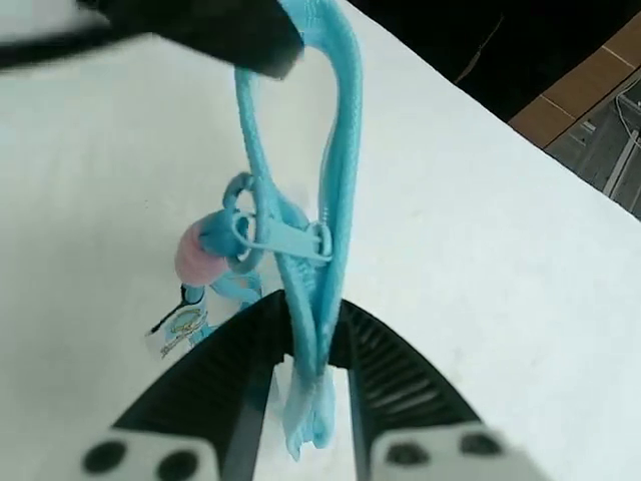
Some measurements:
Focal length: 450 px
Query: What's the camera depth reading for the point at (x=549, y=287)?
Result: Approx. 391 mm
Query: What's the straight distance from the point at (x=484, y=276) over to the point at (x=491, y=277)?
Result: Approx. 6 mm
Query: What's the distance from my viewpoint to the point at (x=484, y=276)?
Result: Approx. 380 mm
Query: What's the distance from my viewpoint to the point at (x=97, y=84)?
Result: Approx. 368 mm
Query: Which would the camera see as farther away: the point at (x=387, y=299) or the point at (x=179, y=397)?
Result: The point at (x=387, y=299)
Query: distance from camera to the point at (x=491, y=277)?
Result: Approx. 382 mm
